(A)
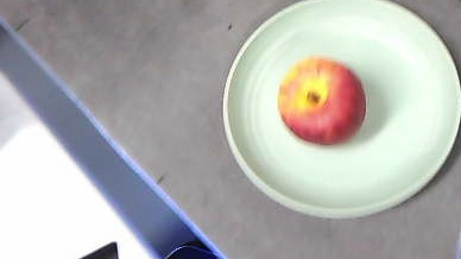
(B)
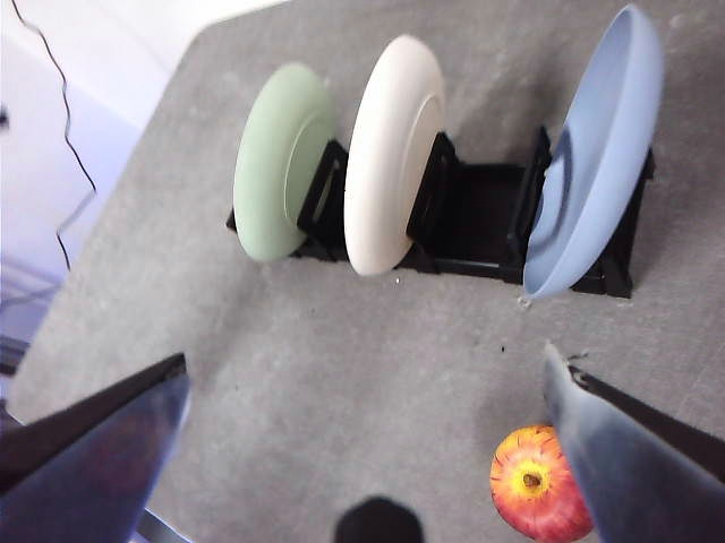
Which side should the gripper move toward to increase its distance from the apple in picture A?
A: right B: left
B
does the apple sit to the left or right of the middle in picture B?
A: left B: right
B
